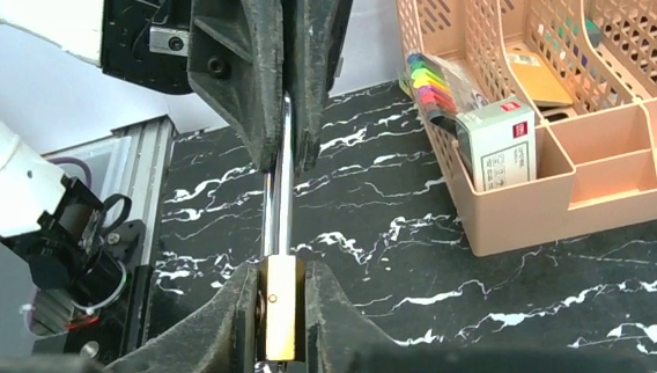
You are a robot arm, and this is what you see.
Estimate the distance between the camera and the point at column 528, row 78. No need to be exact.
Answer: 597 mm
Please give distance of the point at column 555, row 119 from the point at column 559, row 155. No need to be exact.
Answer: 162 mm
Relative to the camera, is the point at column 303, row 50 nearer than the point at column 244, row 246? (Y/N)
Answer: Y
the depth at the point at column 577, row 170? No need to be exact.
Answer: 451 mm
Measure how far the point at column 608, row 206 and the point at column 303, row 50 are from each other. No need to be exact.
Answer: 395 mm
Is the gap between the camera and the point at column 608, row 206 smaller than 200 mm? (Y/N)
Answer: N
